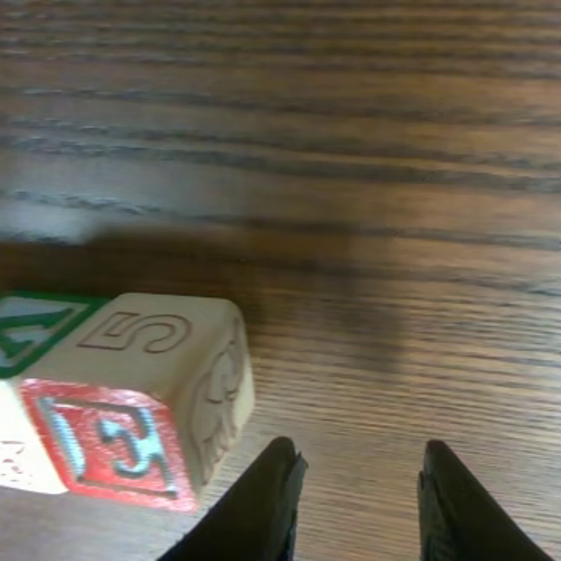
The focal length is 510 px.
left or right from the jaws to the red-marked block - Left.
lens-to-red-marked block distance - 89 mm.
